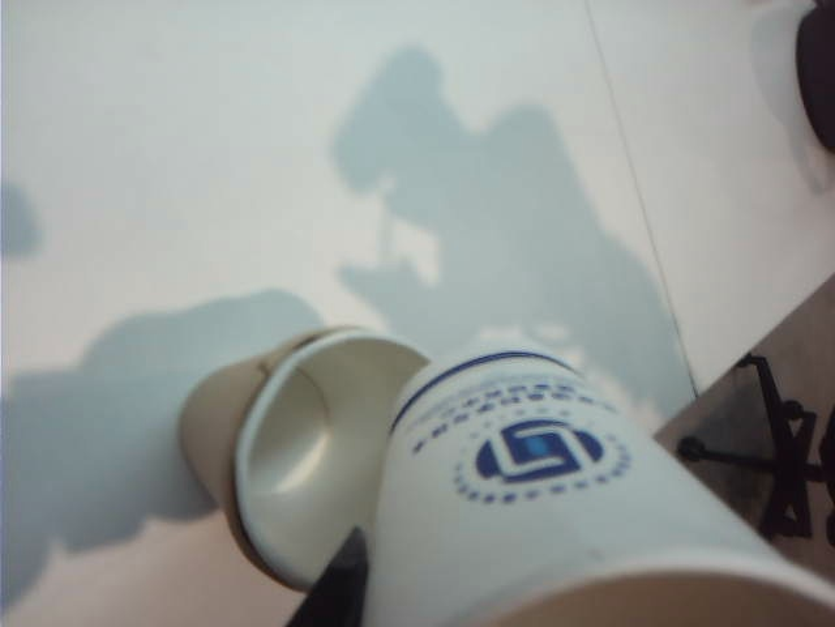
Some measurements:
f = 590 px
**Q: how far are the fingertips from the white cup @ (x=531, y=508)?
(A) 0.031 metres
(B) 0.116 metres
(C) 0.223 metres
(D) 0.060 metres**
(A) 0.031 metres

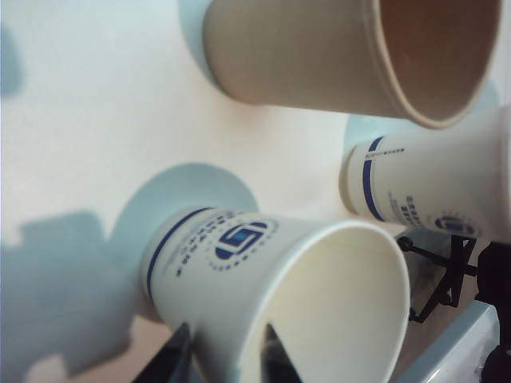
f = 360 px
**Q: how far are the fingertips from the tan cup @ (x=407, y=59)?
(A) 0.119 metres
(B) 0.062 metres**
(A) 0.119 metres

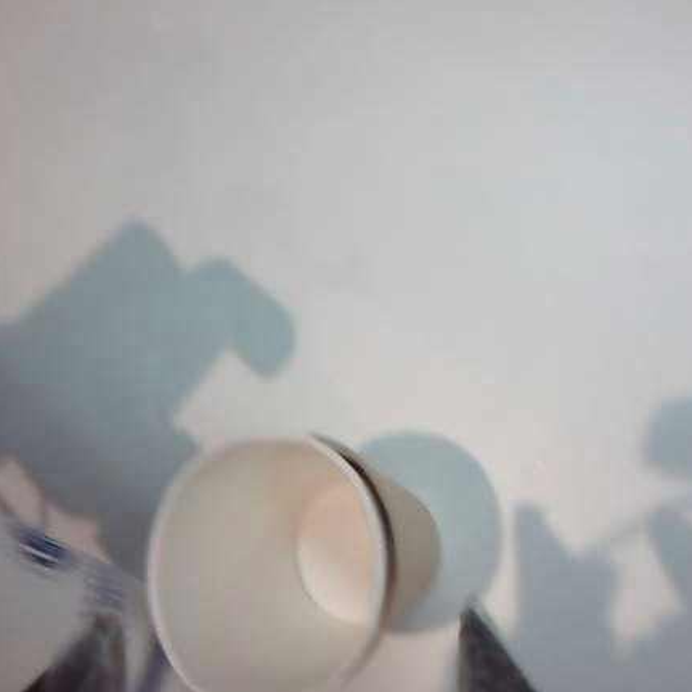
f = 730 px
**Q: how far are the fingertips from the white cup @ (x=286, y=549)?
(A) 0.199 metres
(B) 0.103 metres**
(A) 0.199 metres

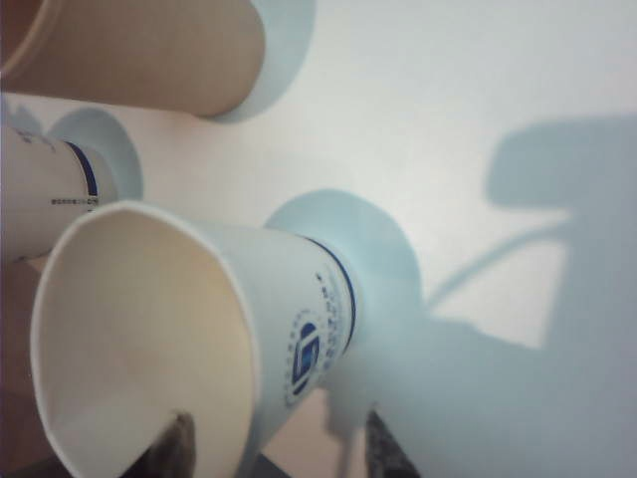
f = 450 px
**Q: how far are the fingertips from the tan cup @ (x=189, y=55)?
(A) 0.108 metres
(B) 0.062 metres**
(A) 0.108 metres

